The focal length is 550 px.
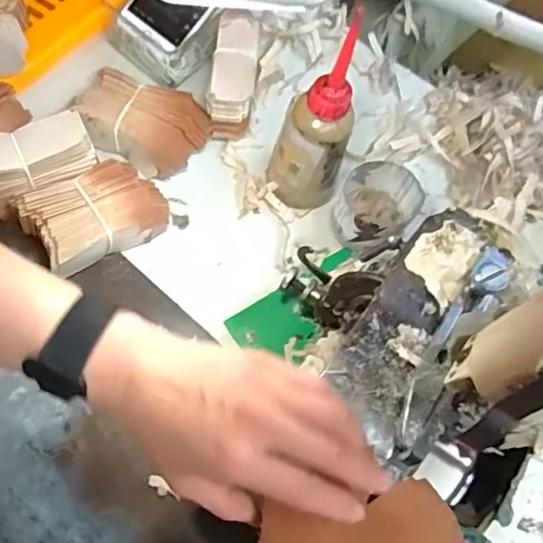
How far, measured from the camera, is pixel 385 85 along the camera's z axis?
0.630 meters

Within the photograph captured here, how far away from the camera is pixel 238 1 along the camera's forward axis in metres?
0.231

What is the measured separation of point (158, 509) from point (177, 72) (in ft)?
1.369

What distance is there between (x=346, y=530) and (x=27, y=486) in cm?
26.1

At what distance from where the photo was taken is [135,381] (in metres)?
0.270

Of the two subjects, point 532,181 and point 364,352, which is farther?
point 532,181

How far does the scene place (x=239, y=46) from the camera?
557 mm

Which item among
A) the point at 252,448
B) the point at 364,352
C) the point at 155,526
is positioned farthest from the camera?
the point at 155,526

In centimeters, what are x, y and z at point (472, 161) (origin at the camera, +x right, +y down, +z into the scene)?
(19.1, -10.2, 59.5)

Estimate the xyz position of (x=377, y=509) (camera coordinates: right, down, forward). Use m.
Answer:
(0.061, 0.138, 0.312)

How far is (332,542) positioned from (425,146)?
0.424 m

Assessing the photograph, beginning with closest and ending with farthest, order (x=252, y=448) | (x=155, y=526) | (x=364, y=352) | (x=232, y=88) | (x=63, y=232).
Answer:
(x=252, y=448) → (x=364, y=352) → (x=155, y=526) → (x=63, y=232) → (x=232, y=88)

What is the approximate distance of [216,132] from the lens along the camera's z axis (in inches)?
22.10

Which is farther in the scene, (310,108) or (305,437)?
(310,108)

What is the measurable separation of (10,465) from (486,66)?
1103 mm

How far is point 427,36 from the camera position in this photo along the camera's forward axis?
92.8cm

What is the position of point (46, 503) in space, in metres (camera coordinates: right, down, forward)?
(-0.179, 0.185, 0.402)

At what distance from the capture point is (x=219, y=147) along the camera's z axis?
22.34 inches

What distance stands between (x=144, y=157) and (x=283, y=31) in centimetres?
21.6

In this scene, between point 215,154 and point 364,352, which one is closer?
point 364,352

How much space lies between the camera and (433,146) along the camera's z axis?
60.4 centimetres

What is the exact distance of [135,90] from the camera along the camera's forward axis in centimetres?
53.1

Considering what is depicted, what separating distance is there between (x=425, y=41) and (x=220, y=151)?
0.494m
